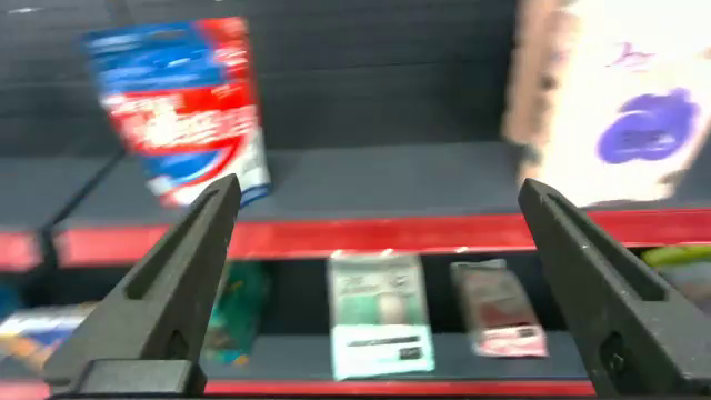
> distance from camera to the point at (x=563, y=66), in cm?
30.5 cm
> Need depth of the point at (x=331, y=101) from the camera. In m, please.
0.594 m
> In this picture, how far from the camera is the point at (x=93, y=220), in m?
0.396 m
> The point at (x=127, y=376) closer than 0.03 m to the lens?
no
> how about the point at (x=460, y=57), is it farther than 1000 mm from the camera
no
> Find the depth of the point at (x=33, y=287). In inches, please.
30.6 in
